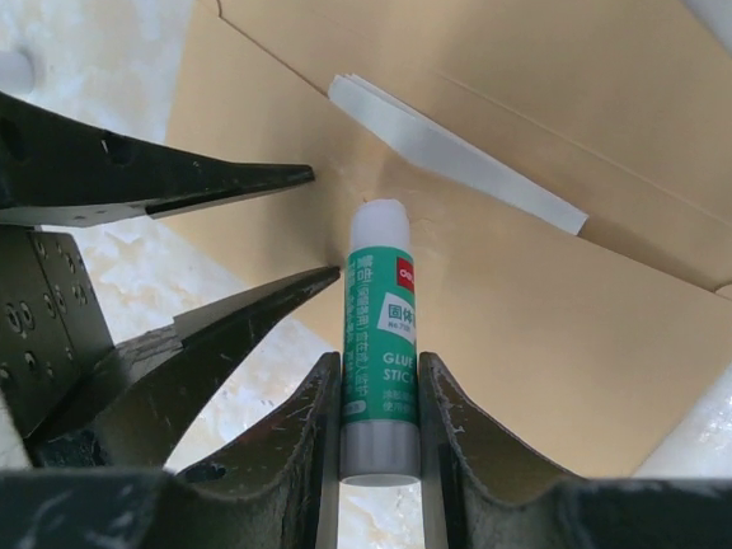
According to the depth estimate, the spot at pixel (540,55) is 15 cm from the camera.
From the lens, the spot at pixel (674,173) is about 14 cm away.
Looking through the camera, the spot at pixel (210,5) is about 21 cm away.
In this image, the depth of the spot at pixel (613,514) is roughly 3 cm.
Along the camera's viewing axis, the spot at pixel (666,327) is 15 cm out.
